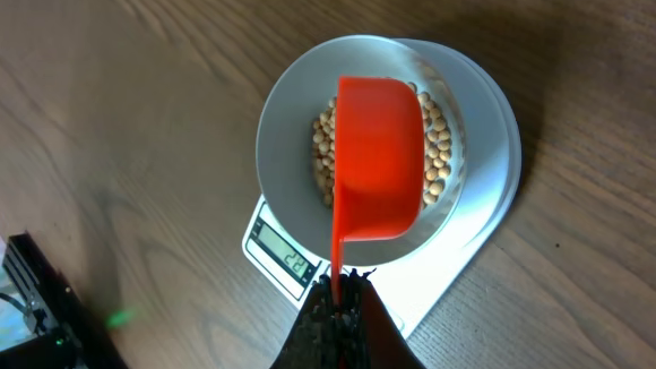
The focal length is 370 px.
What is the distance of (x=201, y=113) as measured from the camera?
1.159 feet

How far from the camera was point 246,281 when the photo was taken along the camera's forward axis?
34.4 centimetres

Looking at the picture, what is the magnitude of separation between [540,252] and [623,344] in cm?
6.4

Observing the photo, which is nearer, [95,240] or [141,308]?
[141,308]

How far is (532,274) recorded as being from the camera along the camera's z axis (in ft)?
0.74

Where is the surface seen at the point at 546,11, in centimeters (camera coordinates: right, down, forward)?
(12.8, -10.1, 21.0)

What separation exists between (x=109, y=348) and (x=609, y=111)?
567 mm

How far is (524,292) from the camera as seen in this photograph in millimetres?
229

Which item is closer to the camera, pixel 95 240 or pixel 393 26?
pixel 393 26

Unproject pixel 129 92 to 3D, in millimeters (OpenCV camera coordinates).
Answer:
(-220, -103, 406)

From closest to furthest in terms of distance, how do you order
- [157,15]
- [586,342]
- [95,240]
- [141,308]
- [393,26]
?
[586,342] → [393,26] → [157,15] → [141,308] → [95,240]

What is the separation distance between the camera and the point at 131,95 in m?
0.40

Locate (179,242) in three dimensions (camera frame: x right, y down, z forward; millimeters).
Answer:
(-155, 61, 385)

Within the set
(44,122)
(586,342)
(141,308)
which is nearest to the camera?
(586,342)

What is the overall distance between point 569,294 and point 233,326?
28.2 cm

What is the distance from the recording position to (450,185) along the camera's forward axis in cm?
19.8

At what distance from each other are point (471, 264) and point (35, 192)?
0.60m

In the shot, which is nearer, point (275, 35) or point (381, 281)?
point (381, 281)

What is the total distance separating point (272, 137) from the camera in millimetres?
220

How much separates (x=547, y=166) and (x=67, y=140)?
1.775 ft

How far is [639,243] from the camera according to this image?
199 millimetres

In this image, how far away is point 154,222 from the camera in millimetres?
403

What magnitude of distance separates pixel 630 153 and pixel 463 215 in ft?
0.32
